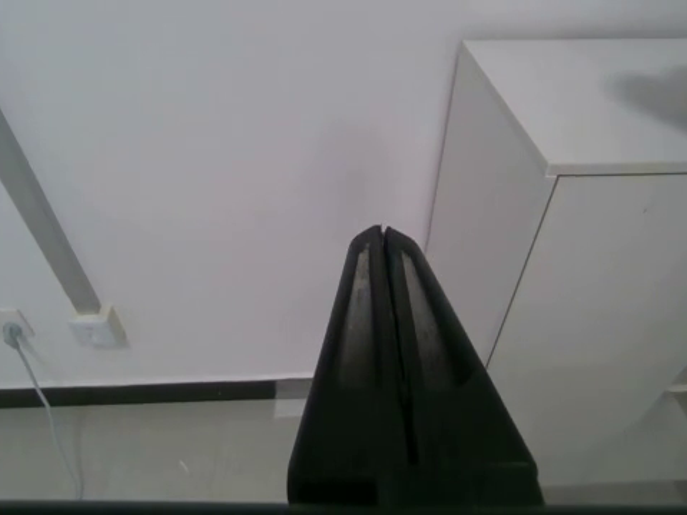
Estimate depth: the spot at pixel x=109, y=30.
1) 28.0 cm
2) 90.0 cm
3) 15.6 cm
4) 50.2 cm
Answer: 4) 50.2 cm
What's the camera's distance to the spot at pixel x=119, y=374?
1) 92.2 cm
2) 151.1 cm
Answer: 1) 92.2 cm
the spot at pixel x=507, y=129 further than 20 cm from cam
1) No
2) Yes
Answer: 2) Yes
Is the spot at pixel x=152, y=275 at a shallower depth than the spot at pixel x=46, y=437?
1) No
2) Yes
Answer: 2) Yes
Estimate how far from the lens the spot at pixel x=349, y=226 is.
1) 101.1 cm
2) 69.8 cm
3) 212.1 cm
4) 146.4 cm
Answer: 2) 69.8 cm
